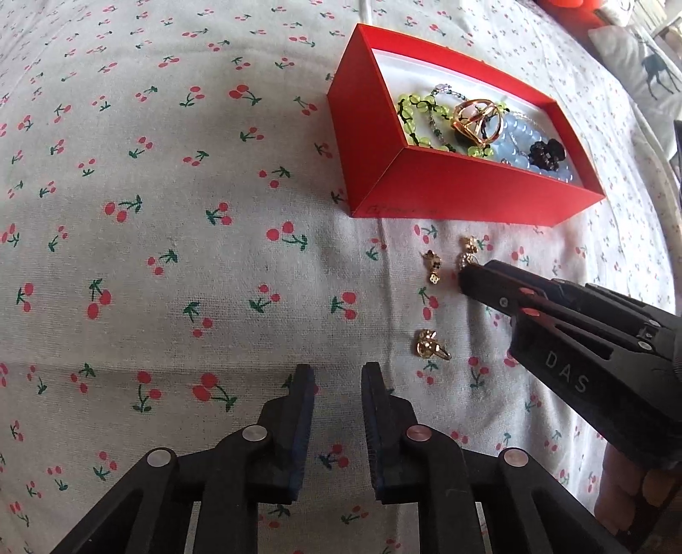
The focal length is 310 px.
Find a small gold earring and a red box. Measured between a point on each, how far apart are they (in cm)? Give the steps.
Small gold earring: at (434, 260), depth ≈ 16.5 cm
Red box: at (394, 177), depth ≈ 12.5 cm
Offset in the image plane ≈ 4.2 cm
Depth offset = 16.5 - 12.5 = 4.0 cm
Straight-line distance = √(offset in the image plane² + depth offset²) = √(4.2² + 4.0²) = 5.8 cm
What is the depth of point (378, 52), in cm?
13.9
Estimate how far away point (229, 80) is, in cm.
14.7
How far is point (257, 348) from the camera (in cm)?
12.5
